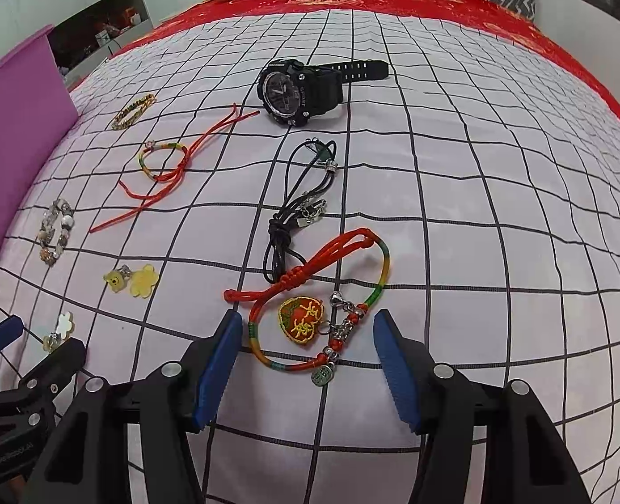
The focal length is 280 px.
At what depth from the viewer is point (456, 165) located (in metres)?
0.159

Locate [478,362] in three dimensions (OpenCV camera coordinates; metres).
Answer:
(0.079, 0.052, 0.104)

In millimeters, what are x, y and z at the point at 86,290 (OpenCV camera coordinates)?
(-149, 25, 137)

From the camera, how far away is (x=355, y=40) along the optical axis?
0.970 feet

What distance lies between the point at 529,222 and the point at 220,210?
0.195 meters

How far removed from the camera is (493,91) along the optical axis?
0.694 feet

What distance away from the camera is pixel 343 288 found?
127 mm

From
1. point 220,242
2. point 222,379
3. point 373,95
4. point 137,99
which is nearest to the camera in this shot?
point 222,379

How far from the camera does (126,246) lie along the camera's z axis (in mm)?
152

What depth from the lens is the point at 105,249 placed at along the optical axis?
0.152 meters

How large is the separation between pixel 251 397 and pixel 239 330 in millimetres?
30

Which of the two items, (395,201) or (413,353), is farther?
(395,201)

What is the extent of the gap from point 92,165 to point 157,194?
0.408 ft

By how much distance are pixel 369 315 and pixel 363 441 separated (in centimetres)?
5.6

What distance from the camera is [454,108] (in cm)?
19.3

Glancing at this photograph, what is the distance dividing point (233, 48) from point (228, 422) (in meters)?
0.429

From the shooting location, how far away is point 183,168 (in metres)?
0.182

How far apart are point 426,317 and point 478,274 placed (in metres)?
0.038

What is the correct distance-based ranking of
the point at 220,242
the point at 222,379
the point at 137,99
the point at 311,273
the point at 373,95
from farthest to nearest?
the point at 137,99, the point at 373,95, the point at 220,242, the point at 311,273, the point at 222,379

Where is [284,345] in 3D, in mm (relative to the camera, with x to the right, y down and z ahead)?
(-11, 41, 115)

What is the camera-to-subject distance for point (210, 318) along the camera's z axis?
0.123m

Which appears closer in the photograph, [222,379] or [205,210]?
[222,379]

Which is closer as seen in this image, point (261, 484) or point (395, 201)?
point (261, 484)
